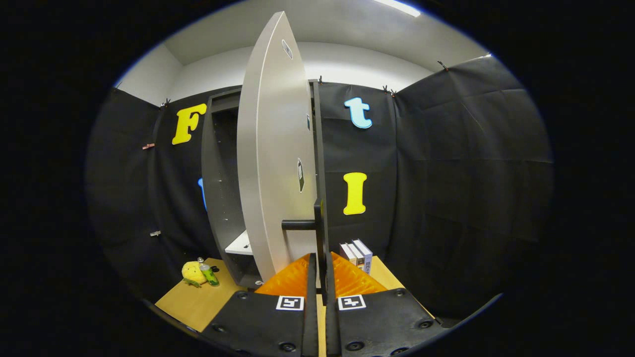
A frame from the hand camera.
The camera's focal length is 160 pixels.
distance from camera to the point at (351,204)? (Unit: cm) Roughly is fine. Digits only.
99
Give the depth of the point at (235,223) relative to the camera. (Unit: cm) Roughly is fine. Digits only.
57
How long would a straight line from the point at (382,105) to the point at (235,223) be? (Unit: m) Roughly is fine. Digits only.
1.18
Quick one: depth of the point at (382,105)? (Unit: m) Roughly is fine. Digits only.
0.95
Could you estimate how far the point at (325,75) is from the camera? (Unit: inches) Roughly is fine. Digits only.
36
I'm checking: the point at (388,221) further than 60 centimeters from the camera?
yes
